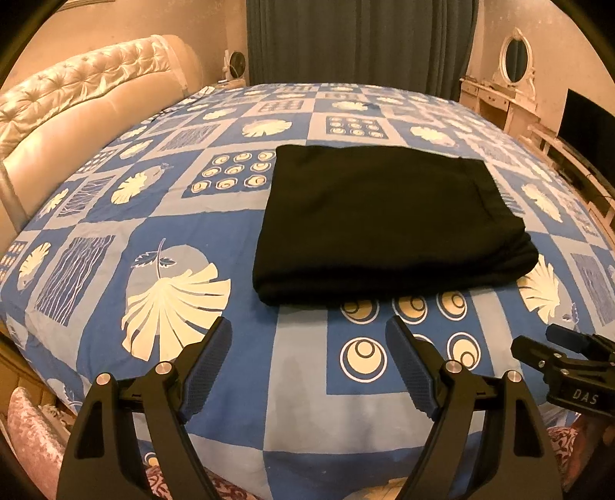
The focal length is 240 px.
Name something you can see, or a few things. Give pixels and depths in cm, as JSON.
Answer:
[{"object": "folded pants", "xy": [384, 219], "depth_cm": 19.7}]

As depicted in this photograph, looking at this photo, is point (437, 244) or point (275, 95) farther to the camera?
point (275, 95)

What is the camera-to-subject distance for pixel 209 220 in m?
0.274

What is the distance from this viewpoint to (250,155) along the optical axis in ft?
1.338

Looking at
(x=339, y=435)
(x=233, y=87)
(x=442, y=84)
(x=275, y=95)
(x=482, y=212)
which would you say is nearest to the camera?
(x=339, y=435)

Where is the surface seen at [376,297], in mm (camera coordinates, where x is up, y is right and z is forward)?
(-34, 59, 195)

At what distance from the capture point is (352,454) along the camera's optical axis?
112mm

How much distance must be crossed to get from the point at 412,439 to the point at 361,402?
0.160ft

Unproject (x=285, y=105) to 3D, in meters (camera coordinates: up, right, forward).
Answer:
(0.530, -0.078, 0.696)

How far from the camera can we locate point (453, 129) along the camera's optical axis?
0.588m

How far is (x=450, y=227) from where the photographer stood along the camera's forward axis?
0.192 m

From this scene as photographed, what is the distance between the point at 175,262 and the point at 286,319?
14.0 centimetres

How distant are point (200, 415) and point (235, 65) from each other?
9.423ft

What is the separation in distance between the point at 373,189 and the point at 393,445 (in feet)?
0.740

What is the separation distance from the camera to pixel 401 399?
0.137 metres

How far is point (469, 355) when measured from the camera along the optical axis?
153 millimetres

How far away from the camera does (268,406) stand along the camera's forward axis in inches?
5.38

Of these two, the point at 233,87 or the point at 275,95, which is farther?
the point at 233,87
